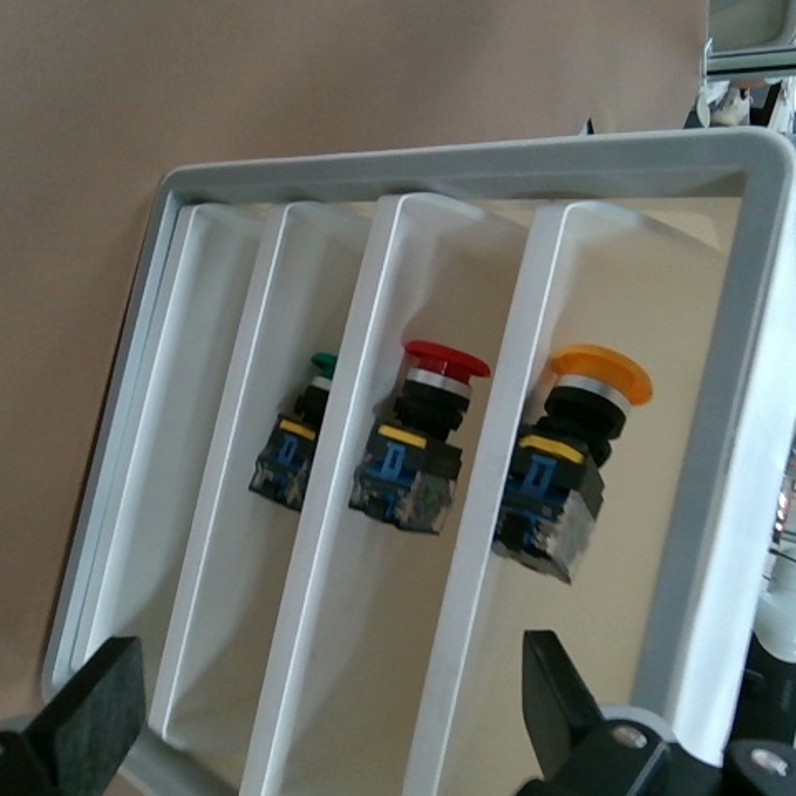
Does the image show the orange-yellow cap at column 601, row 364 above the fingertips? Yes.
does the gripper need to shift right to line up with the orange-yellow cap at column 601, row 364 Yes.
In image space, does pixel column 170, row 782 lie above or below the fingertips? Below.
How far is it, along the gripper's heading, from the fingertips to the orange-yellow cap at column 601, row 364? Roughly 0.064 metres.
